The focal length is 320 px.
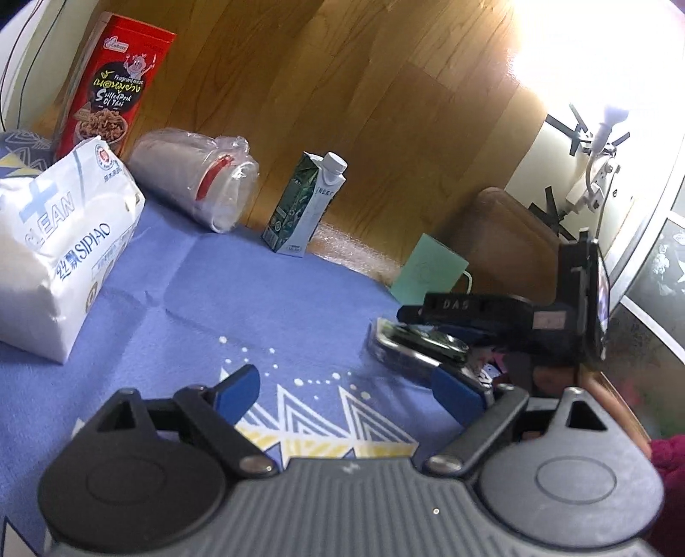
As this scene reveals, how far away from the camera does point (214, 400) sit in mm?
95

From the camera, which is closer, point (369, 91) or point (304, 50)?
point (304, 50)

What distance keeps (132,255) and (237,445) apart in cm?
20.1

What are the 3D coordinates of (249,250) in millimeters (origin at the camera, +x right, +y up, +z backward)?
(-106, 45, -321)

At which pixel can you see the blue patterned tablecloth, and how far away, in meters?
[257,309], 0.239 meters

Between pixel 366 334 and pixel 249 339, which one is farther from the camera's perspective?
pixel 366 334

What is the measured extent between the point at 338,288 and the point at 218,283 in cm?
14.8

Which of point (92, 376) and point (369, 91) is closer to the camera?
point (92, 376)

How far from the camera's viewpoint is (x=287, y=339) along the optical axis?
22.7 cm

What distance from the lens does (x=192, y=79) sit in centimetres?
32.2

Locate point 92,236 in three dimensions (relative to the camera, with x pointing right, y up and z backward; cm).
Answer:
(-13.0, 2.9, -12.0)

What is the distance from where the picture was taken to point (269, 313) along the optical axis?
24.4cm

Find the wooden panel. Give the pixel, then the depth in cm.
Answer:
(343, 86), 36.9 cm

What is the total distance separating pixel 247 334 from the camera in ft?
0.677

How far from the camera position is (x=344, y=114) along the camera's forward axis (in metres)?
0.391

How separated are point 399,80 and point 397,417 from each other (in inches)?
16.53

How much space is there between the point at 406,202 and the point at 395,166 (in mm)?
60

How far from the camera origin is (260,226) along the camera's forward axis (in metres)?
0.403

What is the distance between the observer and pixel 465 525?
4.1 centimetres
